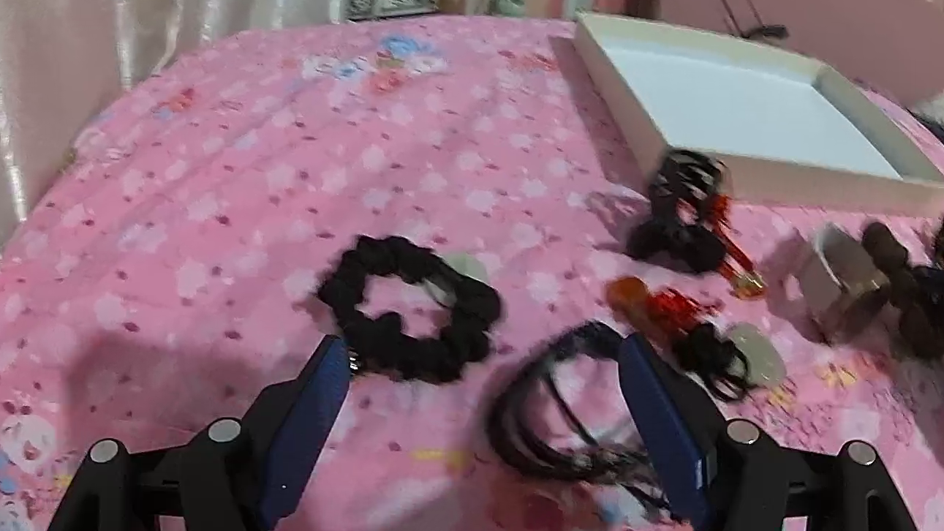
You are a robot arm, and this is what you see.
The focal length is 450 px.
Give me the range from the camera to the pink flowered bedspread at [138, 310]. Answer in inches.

It's 5.7 inches away.

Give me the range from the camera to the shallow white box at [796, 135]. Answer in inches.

It's 12.2 inches away.

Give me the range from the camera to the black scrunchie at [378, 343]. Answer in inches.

It's 5.5 inches away.

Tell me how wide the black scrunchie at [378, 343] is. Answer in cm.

Just about 6.1 centimeters.

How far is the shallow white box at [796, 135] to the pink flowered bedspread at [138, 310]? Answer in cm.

It comes to 45.4 centimeters.

